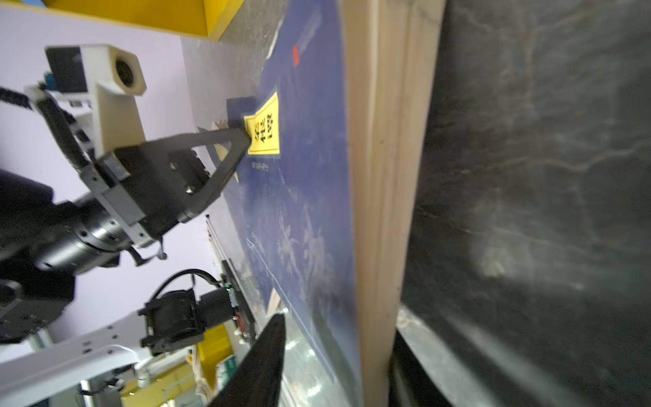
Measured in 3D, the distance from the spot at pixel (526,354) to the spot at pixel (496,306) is 0.5 in.
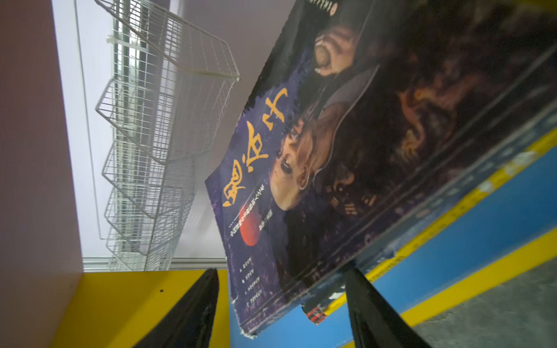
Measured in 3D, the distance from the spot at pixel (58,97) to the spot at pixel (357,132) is 10.8 in.
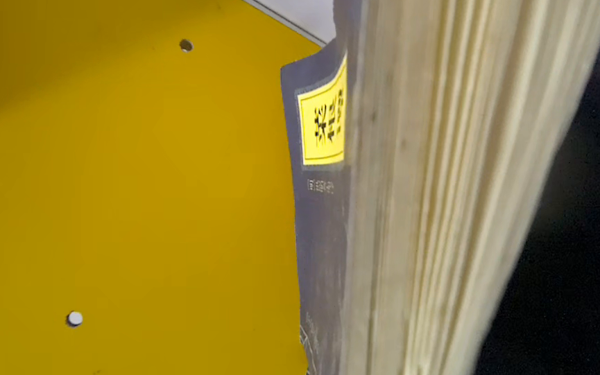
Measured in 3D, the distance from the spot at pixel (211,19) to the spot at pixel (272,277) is 5.0 in.
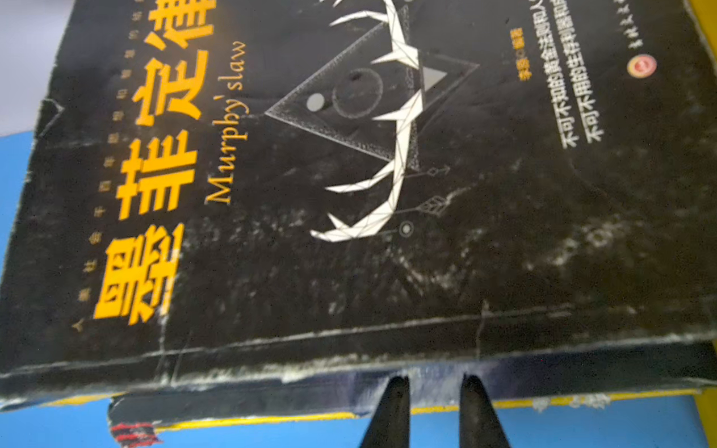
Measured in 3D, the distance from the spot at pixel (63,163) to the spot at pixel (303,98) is 3.4 in.
